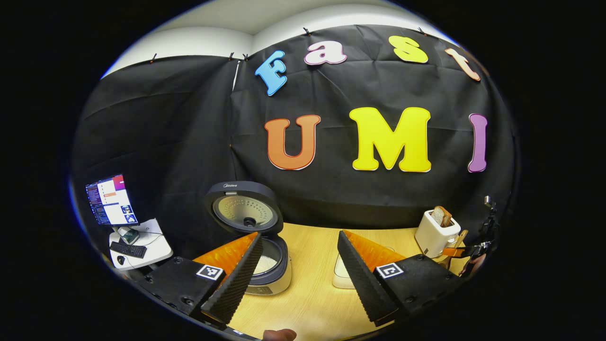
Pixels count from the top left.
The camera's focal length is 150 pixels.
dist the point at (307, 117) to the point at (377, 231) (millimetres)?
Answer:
Looks like 693 mm.
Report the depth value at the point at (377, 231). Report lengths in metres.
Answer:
Approximately 0.596 m.
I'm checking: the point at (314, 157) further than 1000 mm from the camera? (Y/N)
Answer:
N
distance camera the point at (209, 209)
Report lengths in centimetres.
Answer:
Somewhere near 35.4 cm.
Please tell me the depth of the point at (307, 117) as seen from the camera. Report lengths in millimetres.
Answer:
Estimated at 658 mm.
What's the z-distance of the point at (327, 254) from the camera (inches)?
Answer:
Estimated at 19.7 in.
